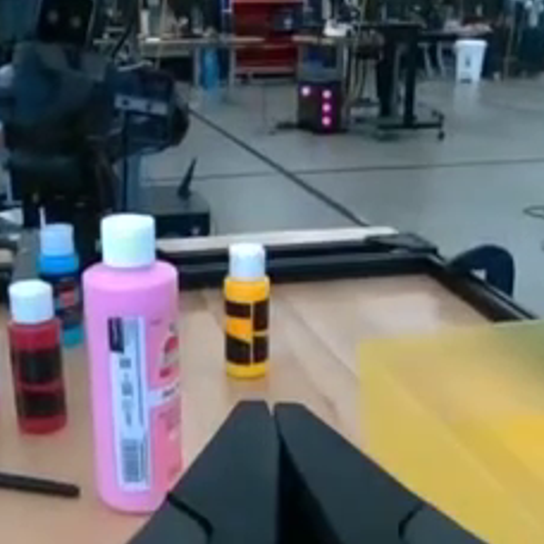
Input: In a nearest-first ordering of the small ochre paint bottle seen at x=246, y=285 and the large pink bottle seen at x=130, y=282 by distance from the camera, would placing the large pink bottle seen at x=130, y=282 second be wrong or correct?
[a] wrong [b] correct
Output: [a] wrong
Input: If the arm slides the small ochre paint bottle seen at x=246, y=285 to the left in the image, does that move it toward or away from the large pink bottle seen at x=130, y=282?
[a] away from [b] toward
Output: [b] toward
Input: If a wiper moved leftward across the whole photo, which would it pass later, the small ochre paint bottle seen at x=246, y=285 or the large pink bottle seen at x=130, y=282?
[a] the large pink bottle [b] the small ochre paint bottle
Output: [a] the large pink bottle
